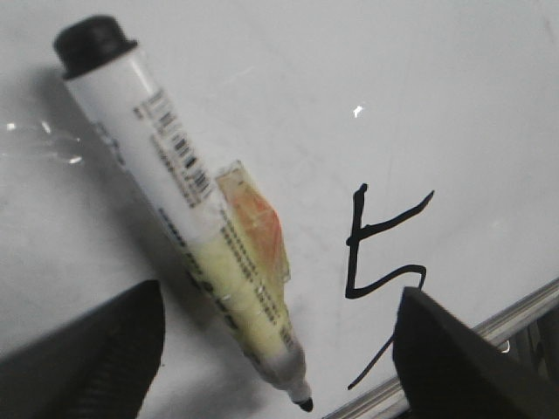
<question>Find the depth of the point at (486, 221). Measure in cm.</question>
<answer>22.3 centimeters.</answer>
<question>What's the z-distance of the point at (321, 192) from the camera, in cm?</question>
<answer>Around 15.3 centimeters.</answer>
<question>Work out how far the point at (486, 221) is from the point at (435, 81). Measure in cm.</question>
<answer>Around 9.0 centimeters.</answer>
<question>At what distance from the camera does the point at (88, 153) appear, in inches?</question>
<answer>4.2 inches or so.</answer>
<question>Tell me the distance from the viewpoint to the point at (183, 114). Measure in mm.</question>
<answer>Approximately 117 millimeters.</answer>
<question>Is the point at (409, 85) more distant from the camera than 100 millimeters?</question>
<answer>yes</answer>
